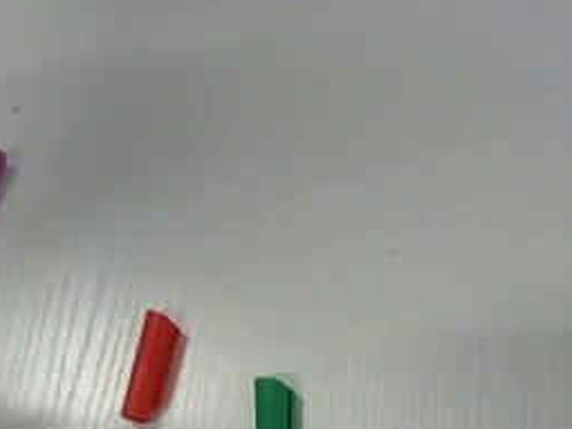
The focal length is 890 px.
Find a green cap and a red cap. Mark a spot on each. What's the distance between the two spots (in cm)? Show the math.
Green cap: at (277, 405), depth ~ 31.1 cm
Red cap: at (158, 349), depth ~ 33.0 cm
Offset in the image plane ~ 4.8 cm
Depth offset = 33.0 - 31.1 = 1.9 cm
Distance = sqrt(offset in the image plane**2 + depth offset**2) = sqrt(4.8**2 + 1.9**2) = 5.2 cm
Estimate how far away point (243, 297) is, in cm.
33.8
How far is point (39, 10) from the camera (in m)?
0.412
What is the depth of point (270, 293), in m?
0.336
